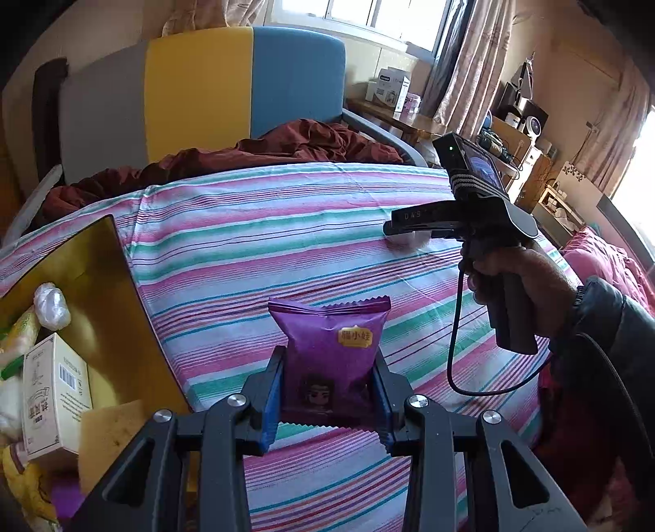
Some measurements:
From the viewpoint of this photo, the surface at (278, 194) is 352 millimetres away.
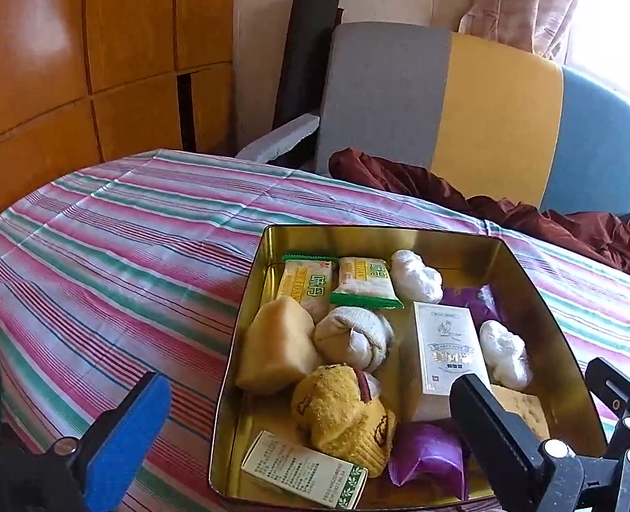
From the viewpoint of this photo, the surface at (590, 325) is 321 millimetres away.
